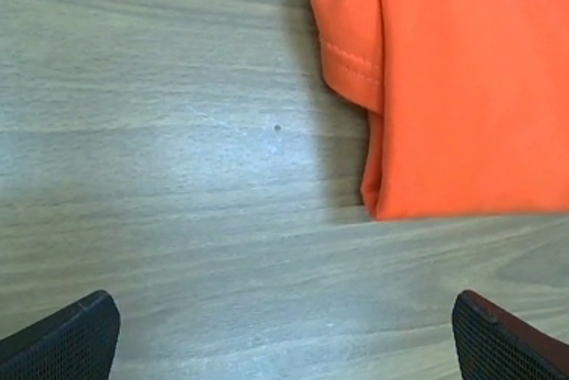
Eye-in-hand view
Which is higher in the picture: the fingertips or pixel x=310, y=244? pixel x=310, y=244
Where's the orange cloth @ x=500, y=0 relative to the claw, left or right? right
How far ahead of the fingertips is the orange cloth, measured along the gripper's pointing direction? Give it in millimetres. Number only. 177
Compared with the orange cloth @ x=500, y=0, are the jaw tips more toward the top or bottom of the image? bottom
